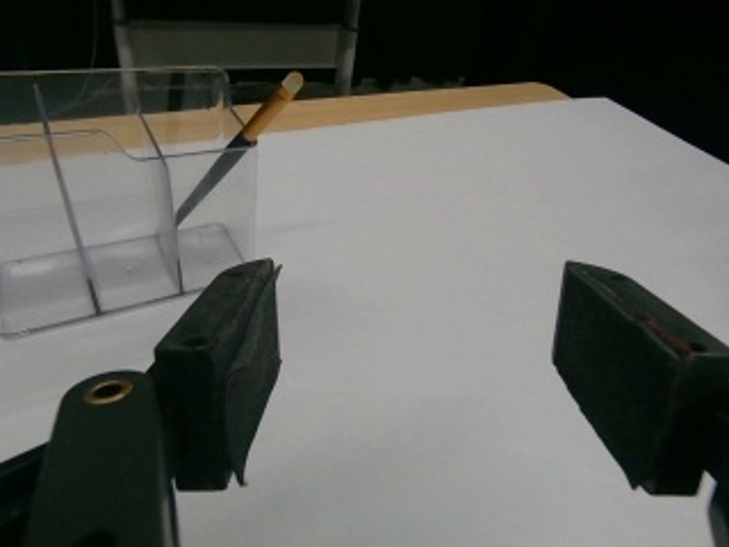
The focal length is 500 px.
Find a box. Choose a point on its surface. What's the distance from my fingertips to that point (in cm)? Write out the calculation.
Where the fingertips would meet: at (411, 306), depth ≈ 11.4 cm
Box: at (62, 158), depth ≈ 19.2 cm
Ahead = object depth - fingertip depth = 19.2 - 11.4 = 7.8 cm
Right of the fingertips ≈ -13.0 cm
Down from the fingertips ≈ -5.3 cm
Distance = √(ahead² + right² + down²) = √(7.8² + (-13.0)² + (-5.3)²) = 16.1 cm
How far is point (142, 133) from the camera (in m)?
0.258
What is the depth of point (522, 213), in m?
0.401
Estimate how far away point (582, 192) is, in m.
0.444
